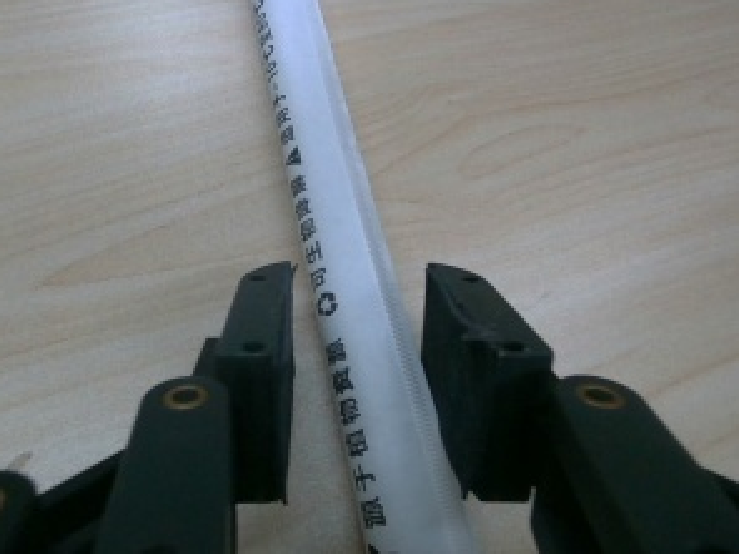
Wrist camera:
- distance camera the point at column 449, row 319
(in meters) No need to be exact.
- around 0.08 meters
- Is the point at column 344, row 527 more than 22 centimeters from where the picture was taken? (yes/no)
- no
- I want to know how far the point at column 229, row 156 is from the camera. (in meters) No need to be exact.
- around 0.13 meters
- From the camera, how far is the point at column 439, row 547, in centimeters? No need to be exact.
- around 8 centimeters
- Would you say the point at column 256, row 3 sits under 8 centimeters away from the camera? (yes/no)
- no
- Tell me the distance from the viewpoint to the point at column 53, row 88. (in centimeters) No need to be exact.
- around 14 centimeters
